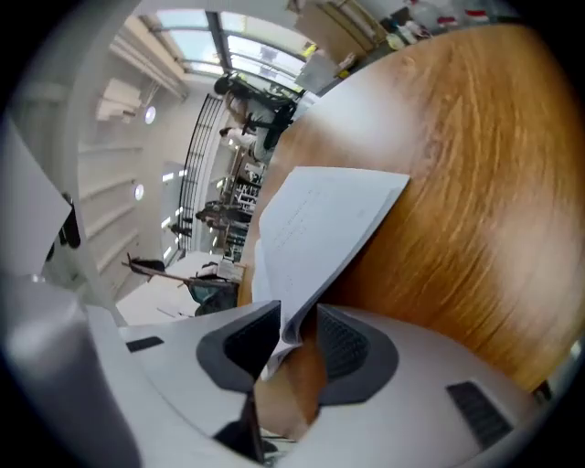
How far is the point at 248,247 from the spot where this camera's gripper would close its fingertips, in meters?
0.688

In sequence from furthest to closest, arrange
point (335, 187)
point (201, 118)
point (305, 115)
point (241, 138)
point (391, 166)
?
point (201, 118), point (241, 138), point (305, 115), point (335, 187), point (391, 166)

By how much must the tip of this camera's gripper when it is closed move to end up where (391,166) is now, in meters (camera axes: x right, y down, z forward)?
(0.079, -0.103, -0.022)

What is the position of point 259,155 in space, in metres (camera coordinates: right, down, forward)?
(-0.414, -0.884, 1.425)

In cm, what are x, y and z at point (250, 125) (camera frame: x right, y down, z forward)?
(-42.0, -101.7, 107.5)

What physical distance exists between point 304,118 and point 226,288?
99.6cm

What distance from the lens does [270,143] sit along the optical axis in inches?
52.70

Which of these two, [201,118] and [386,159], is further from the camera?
[201,118]

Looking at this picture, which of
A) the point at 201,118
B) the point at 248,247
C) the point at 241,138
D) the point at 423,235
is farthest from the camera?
the point at 201,118

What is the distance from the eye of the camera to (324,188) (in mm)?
156

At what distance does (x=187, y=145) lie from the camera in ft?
13.672

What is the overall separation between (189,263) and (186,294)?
138.5cm

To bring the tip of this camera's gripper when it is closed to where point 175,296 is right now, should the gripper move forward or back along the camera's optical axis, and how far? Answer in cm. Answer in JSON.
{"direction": "forward", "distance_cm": 261.5}

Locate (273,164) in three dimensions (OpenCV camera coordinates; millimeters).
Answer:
(-108, -347, 642)

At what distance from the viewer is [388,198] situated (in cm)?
8.3

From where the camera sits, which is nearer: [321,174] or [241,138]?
[321,174]

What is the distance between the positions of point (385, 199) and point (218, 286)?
1011mm

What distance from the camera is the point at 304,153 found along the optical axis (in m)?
0.270

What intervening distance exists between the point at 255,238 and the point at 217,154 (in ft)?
20.907

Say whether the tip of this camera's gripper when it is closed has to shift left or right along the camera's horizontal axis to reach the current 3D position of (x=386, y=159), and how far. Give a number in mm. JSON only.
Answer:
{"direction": "right", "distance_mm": 79}

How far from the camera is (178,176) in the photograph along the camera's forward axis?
459.3 cm

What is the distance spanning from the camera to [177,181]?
4659mm

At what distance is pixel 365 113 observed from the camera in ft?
0.391

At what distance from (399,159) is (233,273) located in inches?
29.27

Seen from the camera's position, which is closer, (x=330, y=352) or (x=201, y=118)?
(x=330, y=352)

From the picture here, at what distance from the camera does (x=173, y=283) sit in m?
3.031

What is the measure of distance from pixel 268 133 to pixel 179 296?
415.3 cm
